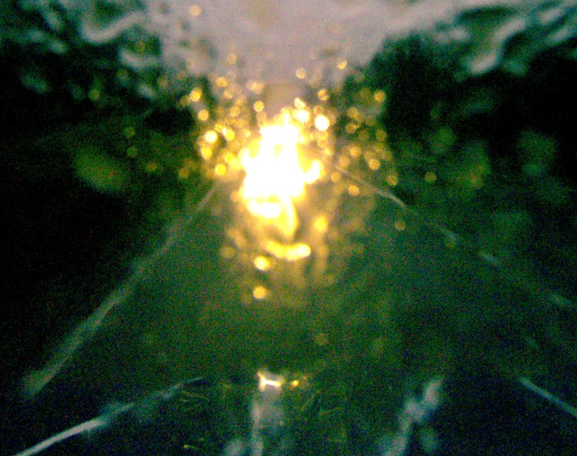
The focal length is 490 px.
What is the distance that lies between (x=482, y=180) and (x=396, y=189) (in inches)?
113

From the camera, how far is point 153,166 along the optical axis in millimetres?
16116

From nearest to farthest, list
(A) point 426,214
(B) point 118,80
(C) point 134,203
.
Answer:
(A) point 426,214 → (C) point 134,203 → (B) point 118,80

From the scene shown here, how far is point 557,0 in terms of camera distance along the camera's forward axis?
97.7 feet

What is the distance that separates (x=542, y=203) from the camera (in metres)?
9.70

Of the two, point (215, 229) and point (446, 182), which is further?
point (446, 182)

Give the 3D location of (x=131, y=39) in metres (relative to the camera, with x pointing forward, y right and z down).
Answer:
(35.56, -12.21, -14.35)

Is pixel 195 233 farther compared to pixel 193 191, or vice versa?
pixel 193 191

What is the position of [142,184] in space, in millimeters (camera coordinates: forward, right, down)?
(13183, -3961, -1158)

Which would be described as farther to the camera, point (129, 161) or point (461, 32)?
point (461, 32)

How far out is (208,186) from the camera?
14.4 meters

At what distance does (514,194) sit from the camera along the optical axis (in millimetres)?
10761

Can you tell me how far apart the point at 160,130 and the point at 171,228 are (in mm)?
20738

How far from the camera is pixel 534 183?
1292 cm

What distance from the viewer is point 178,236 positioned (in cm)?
776

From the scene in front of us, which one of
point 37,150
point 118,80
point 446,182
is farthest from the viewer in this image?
point 118,80

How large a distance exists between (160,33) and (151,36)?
3.42 feet

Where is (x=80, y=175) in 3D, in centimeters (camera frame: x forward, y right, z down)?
(1157, -498, -122)

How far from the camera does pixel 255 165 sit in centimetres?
283

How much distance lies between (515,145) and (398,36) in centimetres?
2848

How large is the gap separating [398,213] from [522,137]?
77.7 feet

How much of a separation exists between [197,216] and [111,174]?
452cm

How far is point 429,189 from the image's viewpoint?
1186 cm
